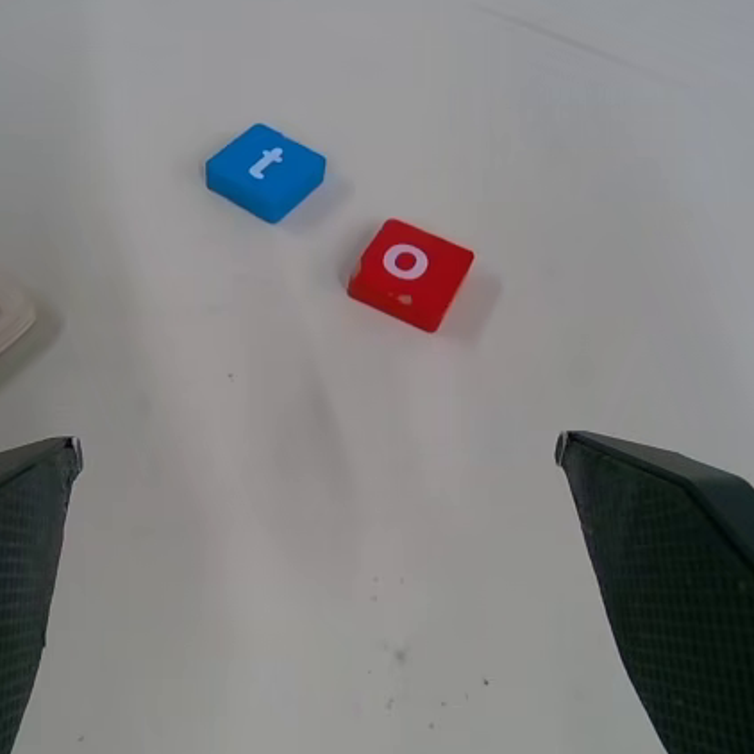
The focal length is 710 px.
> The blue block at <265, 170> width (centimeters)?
My estimate is 3.3 centimeters.
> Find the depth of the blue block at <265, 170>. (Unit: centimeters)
24.1 centimeters.
